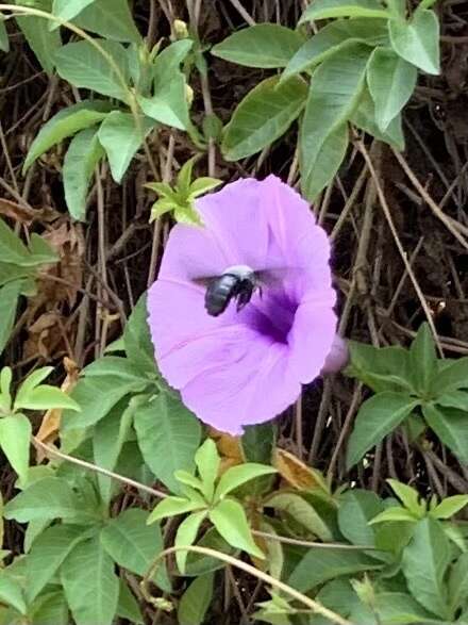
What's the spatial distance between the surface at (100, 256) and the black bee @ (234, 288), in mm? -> approx. 132 mm
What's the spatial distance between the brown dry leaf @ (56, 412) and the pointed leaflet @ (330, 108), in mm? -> approx. 160 mm
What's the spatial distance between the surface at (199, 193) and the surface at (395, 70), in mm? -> approx. 78 mm
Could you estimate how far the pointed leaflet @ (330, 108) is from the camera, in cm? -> approx. 53.1 cm
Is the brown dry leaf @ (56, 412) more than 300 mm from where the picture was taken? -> yes
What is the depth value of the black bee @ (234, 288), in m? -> approx. 0.555 m
